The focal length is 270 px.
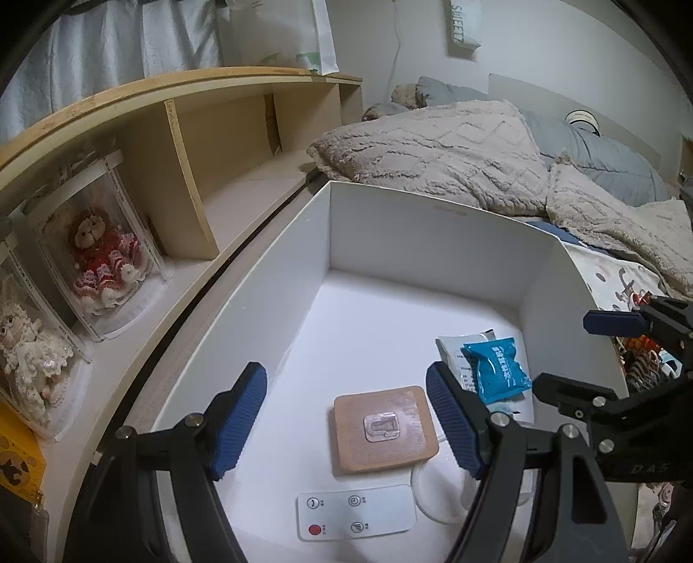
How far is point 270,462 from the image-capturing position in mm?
170

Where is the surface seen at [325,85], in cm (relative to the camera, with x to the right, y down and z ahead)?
(-6.1, -69.1, 66.6)

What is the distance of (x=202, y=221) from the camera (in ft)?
1.05

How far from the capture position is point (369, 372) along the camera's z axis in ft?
0.76

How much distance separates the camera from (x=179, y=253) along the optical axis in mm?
368

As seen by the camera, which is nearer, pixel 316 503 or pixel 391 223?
pixel 316 503

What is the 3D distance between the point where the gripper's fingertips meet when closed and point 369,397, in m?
0.08

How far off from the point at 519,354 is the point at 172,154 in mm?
476

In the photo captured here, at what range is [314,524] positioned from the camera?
134mm

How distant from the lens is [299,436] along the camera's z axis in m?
0.19

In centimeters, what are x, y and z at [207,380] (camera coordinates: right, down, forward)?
(-7.0, 4.2, 12.0)

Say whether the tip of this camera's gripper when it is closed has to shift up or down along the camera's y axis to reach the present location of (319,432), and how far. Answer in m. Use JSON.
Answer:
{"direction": "down", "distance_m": 0.072}

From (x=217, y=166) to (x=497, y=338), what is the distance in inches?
28.94

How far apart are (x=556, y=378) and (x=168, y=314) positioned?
38.5 centimetres

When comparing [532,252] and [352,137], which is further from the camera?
[352,137]

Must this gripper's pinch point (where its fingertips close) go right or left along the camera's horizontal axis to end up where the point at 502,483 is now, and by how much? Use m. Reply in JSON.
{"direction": "right", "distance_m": 0.039}

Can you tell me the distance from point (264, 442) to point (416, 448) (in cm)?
11.6

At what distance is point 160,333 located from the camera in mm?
275

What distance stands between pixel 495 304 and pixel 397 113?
0.62 m

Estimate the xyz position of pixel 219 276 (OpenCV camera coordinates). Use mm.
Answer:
(-192, -33, 381)

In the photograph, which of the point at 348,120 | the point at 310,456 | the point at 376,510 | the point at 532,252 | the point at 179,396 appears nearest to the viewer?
the point at 179,396

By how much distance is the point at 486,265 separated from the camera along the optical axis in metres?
0.27

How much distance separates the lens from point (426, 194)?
0.41 meters

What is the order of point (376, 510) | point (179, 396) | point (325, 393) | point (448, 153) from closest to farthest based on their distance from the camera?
point (179, 396) < point (376, 510) < point (325, 393) < point (448, 153)

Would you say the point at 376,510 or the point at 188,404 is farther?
the point at 376,510

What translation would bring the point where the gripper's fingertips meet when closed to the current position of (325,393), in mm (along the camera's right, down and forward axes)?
(-16, 47, 85)

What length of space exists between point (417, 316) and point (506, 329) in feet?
0.37
